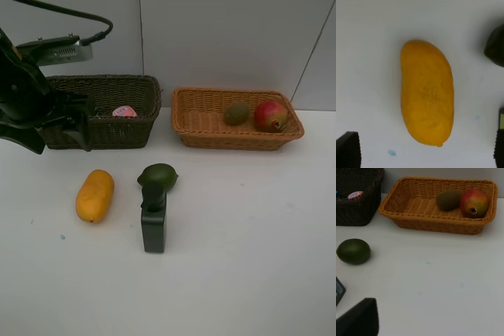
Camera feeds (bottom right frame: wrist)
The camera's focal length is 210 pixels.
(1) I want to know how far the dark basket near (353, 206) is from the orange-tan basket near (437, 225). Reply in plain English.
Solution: ~21.9 centimeters
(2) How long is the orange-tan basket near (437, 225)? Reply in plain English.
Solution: Approximately 29.8 centimeters.
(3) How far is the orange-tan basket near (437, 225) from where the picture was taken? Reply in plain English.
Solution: 54.6 centimeters from the camera.
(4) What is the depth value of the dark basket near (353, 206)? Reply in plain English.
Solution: The camera is 54.4 centimeters from the dark basket near (353, 206).
